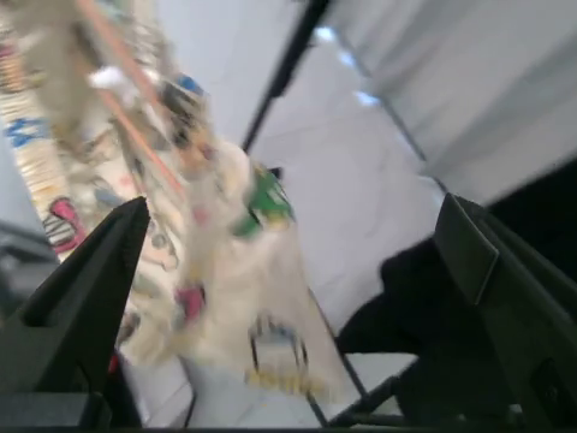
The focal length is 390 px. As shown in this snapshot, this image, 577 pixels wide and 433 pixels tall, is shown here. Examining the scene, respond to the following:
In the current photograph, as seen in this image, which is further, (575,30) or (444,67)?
(444,67)

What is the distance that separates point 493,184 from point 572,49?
47.1cm

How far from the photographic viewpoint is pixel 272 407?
3.292 ft

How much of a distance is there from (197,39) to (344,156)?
0.69 meters

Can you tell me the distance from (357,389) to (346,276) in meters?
0.33

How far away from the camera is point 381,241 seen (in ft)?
4.41

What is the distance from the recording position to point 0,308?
0.31 metres

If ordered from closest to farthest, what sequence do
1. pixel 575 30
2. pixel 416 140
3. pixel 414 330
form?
1. pixel 414 330
2. pixel 575 30
3. pixel 416 140

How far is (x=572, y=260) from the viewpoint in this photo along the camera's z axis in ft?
1.35

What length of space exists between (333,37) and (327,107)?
1.289ft

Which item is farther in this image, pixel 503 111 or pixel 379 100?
pixel 379 100

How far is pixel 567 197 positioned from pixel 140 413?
2.387 ft

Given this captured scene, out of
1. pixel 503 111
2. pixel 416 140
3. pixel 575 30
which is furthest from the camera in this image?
pixel 416 140

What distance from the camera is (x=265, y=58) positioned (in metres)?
1.49

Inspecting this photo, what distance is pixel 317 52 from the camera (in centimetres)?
161.7

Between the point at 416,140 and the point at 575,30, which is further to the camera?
the point at 416,140

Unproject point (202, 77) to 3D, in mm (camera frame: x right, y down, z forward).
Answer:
(-304, -488, 1352)

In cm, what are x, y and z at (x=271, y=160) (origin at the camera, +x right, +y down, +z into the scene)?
(-6.1, -18.9, 132.2)

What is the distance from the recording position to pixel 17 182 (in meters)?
1.00

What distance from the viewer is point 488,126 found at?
1292 millimetres

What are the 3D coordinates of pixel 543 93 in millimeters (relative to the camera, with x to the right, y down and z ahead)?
(718, -348, 1132)

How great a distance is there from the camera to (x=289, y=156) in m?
1.35

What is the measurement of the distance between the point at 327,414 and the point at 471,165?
97.1cm
